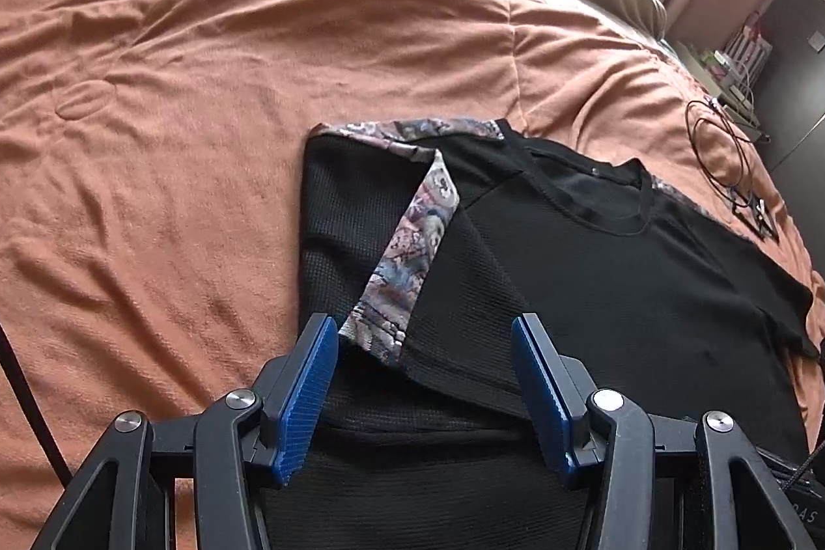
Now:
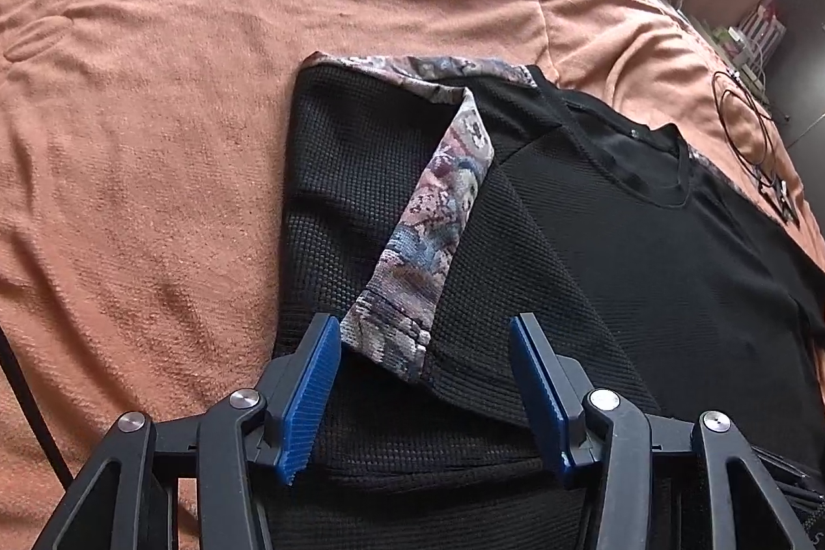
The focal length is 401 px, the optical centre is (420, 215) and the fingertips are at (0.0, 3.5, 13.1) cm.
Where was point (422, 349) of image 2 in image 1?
[398, 343]
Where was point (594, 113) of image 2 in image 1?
[556, 157]
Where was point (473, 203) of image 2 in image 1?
[440, 240]
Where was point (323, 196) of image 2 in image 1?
[328, 237]
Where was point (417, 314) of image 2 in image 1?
[395, 319]
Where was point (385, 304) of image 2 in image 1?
[373, 311]
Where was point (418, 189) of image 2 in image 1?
[397, 231]
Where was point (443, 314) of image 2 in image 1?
[416, 320]
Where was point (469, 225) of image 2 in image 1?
[437, 256]
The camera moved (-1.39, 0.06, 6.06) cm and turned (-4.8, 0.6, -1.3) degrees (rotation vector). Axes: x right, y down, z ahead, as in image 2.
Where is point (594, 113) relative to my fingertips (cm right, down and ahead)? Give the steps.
Match in image 1: (556, 157)
Lens distortion: too large to triangulate
Estimated depth: about 29.0 cm
Right of the camera: about 13.9 cm
Down from the camera: about -8.1 cm
Offset = (right, down, depth) - fingertips = (13.9, -8.1, 29.0) - (0.0, 3.5, 13.1) = (13.9, -11.6, 15.9) cm
Between the fingers? no
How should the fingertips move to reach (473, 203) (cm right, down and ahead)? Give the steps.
Match in image 1: (440, 240)
Lens distortion: small
With the camera's turn undone = (440, 240) rotated by (4.8, -0.6, 1.3) degrees = (436, 207)
Disparity in x = 436 - 473 = -37 px
Pixels from centre = 436 - 420 = 16 px
Depth = (focal length * move right - pixels from centre * move ahead) / disparity = (401 * (-1.39) - 16 * 6.06) / (-37) = (-557.39 - 96.96) / (-37) = -654.35 / (-37) = 17.7 cm
Right of the camera = (x - centre x) * depth / focal length = (473 - 420) * 17.7 / 401 = 2.3 cm
Down from the camera = (y - centre y) * depth / focal length = (203 - 215) * 17.7 / 401 = -0.5 cm
Offset = (right, down, depth) - fingertips = (2.3, -0.5, 17.7) - (0.0, 3.5, 13.1) = (2.3, -4.0, 4.6) cm
Between the fingers? no
